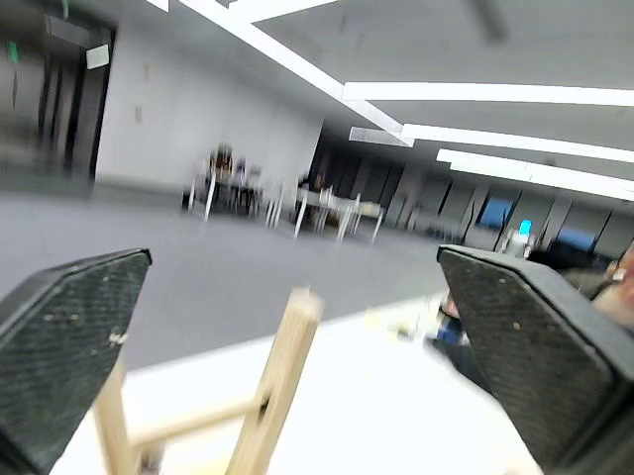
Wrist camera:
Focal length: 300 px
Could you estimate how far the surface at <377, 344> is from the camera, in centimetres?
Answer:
Measured from the camera, the surface at <377, 344> is 75.0 cm away.
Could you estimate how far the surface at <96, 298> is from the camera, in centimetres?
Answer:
Measured from the camera, the surface at <96, 298> is 7.2 cm away.
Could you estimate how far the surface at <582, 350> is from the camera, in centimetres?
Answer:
Measured from the camera, the surface at <582, 350> is 4.8 cm away.
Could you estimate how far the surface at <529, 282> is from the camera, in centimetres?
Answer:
Measured from the camera, the surface at <529, 282> is 6.1 cm away.
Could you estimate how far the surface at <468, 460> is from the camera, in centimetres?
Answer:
Measured from the camera, the surface at <468, 460> is 46.4 cm away.
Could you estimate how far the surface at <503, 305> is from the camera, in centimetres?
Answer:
Measured from the camera, the surface at <503, 305> is 6.7 cm away.
